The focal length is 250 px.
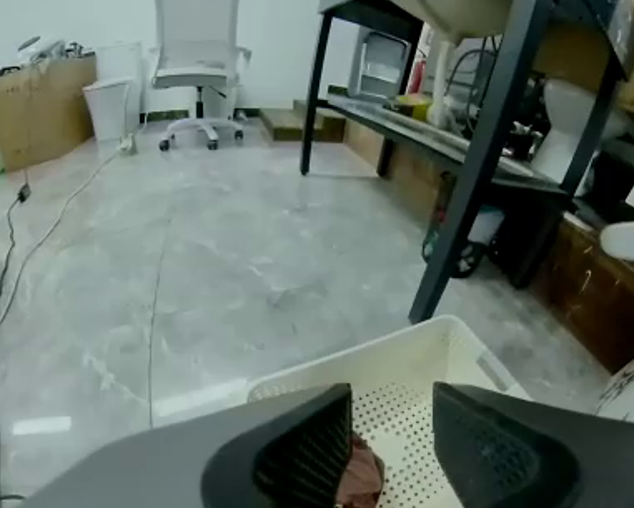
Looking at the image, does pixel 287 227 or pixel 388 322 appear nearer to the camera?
pixel 388 322

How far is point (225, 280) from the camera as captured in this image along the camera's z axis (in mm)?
636

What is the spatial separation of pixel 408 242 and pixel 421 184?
422 mm

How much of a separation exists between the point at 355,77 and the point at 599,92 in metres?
2.45

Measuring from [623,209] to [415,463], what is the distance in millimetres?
956

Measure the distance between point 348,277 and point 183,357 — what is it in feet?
1.38

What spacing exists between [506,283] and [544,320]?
0.18 metres

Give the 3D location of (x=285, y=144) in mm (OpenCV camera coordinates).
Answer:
(-237, -742, 1685)

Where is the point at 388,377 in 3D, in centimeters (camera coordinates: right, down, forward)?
(10.7, 20.0, 36.8)

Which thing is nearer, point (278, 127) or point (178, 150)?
point (178, 150)

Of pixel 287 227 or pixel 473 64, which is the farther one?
pixel 473 64

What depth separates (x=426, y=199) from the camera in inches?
41.24

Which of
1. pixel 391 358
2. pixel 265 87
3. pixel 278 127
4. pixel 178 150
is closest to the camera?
pixel 391 358

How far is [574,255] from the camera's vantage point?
0.47 m

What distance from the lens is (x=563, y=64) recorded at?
41.3cm

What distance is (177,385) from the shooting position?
42.2 centimetres

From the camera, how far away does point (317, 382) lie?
32.0cm

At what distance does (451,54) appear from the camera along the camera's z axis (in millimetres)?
593

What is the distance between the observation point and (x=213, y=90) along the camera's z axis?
163.1cm

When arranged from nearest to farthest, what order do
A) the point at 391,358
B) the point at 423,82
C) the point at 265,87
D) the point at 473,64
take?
the point at 391,358 < the point at 473,64 < the point at 423,82 < the point at 265,87

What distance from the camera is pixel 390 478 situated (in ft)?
0.97

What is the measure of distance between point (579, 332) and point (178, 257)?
119.9cm

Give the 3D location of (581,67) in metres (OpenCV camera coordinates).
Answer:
(0.708, -0.570, 0.362)
